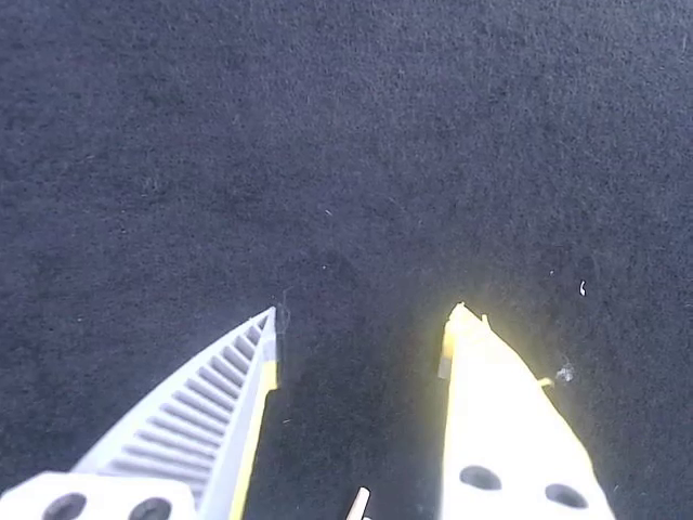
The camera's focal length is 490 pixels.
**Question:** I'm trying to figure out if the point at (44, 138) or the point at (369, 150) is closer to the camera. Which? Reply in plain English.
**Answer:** The point at (44, 138), it seems.

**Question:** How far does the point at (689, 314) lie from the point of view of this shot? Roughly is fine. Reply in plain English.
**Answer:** Close to 23 cm.

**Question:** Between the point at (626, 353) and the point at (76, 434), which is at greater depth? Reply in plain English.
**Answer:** The point at (626, 353) lies farther out.

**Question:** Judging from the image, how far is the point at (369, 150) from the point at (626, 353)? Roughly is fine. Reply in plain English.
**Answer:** Around 15 cm, point to point.

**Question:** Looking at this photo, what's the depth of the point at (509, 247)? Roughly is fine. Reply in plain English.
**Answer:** It's about 19 cm away.

